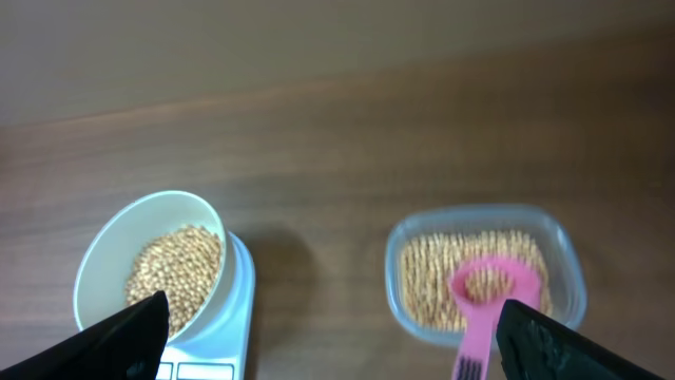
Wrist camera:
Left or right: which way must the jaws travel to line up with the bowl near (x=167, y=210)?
I'd say left.
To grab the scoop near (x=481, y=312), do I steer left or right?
Going by the photo, right.
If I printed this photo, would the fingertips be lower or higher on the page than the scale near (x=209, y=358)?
The fingertips are higher in the photo.
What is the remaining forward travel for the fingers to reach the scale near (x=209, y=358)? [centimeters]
18 centimeters or so.
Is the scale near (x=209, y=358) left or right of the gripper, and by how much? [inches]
My estimate is 5 inches left.
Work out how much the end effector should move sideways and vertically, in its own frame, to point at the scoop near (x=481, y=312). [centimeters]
Move the gripper 12 centimeters right and 14 centimeters down.
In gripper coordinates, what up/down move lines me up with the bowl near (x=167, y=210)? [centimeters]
The up/down offset of the bowl near (x=167, y=210) from the tool axis, in gripper coordinates, is 12 centimeters down.
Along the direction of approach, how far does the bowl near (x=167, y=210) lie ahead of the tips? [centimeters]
That'd be 28 centimeters.
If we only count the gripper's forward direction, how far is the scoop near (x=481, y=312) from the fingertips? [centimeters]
Roughly 15 centimeters ahead of the tips.
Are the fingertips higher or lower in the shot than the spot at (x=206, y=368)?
In the shot, the fingertips appear higher than the spot at (x=206, y=368).
